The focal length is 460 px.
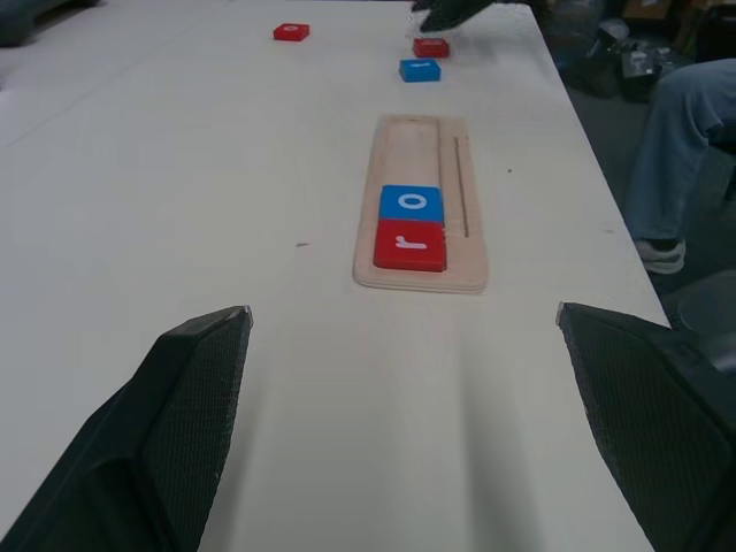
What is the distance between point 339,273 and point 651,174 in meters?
1.033

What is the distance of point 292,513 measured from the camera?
13.3 cm

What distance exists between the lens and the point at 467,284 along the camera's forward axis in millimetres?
198

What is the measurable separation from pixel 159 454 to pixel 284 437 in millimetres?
94

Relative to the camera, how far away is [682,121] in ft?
3.024

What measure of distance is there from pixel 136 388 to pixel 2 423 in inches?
5.14

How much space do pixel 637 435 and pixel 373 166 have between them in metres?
0.224

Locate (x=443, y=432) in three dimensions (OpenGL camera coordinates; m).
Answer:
(0.025, -0.052, -0.153)

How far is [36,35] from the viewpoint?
18.16 inches

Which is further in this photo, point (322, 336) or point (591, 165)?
point (591, 165)

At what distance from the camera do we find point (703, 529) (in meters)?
0.061

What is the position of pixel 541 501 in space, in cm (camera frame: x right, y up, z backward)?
(5.2, -6.8, -13.6)

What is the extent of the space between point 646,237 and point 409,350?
1108mm

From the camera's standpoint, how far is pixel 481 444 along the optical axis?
0.150 metres

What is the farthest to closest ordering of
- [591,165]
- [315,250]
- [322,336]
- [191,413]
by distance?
[591,165] → [315,250] → [322,336] → [191,413]

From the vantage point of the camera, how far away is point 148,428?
0.060m

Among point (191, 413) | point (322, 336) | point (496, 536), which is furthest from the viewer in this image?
point (322, 336)

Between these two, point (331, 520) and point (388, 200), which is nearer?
point (331, 520)

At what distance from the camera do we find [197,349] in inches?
2.97

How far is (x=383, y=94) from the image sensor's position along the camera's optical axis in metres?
0.353

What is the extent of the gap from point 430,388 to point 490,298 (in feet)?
0.178

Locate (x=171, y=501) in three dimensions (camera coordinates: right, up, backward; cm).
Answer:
(-2.8, -3.2, -6.4)

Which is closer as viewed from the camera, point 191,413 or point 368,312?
point 191,413
